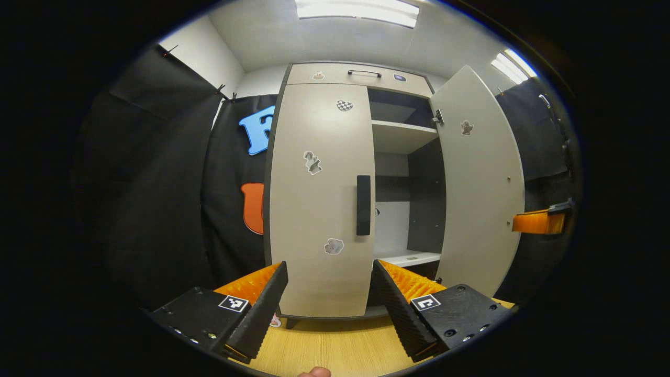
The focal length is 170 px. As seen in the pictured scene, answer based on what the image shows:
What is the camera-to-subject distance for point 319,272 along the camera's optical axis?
13.75 inches

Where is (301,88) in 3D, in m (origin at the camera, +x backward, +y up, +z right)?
(-0.388, 0.330, -0.093)

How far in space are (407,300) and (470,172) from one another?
0.396 meters

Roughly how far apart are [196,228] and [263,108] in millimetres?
825

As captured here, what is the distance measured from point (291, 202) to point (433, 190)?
1.456 ft

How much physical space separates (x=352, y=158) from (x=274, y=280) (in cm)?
32.7

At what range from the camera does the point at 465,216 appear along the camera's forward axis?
32.6cm

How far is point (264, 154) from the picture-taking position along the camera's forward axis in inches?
31.16

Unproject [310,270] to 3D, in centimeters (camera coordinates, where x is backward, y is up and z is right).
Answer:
(-34.8, -21.1, -5.4)

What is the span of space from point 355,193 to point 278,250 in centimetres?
22.7

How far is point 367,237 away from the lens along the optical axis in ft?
1.191

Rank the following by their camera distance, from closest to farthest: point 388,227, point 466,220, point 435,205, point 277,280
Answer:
point 277,280 → point 466,220 → point 435,205 → point 388,227

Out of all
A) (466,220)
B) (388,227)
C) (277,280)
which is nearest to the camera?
(277,280)

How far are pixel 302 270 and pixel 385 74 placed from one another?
2.342ft

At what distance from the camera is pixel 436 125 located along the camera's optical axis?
0.419 m

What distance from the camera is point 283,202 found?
1.162 ft

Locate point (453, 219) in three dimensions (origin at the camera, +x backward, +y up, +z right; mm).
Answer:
(-372, -89, 331)

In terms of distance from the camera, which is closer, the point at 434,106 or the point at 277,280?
the point at 277,280

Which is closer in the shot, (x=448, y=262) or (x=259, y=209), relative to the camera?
(x=448, y=262)

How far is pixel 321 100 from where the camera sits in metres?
0.387

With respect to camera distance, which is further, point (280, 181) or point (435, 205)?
point (435, 205)

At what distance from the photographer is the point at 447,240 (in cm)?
38.8

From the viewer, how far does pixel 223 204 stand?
703 millimetres
